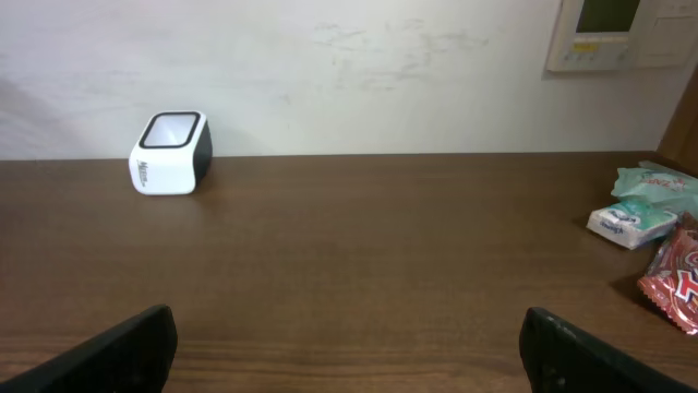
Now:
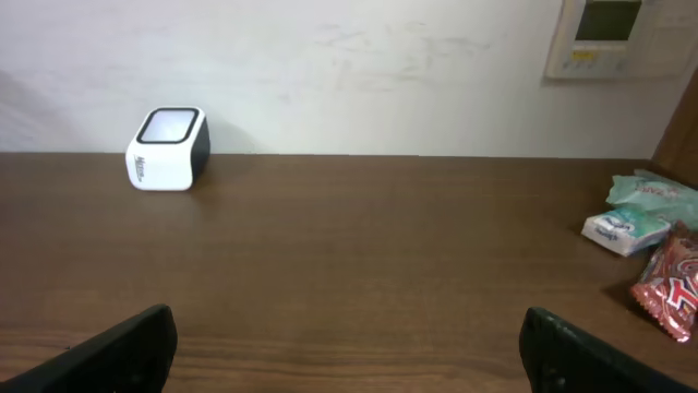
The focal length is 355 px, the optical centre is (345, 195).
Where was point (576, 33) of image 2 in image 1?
[576, 25]
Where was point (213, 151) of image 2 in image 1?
[215, 154]
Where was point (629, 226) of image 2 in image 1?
[635, 219]
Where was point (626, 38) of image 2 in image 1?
[627, 29]
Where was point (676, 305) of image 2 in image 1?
[685, 297]
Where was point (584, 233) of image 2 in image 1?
[589, 226]
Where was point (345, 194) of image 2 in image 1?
[347, 194]
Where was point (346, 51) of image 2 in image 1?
[345, 51]
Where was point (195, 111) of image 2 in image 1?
[197, 115]
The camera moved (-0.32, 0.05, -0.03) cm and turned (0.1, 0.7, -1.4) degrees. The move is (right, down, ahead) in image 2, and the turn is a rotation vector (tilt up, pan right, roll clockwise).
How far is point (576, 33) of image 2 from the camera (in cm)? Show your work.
In image 1: (576, 25)
Lens distortion: small
With the camera's turn undone = (576, 25) rotated by (-0.1, -0.7, 1.4) degrees = (574, 33)
Shift in x = 574 - 576 = -2 px, too small to triangulate
Estimated depth ≈ 51.5 cm
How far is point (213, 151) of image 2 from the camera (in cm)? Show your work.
In image 1: (215, 154)
Lens distortion: small
With the camera's turn undone = (215, 154) rotated by (-0.1, -0.7, 1.4) degrees = (211, 151)
Shift in x = 211 - 213 = -2 px, too small to triangulate
Estimated depth ≈ 62.7 cm
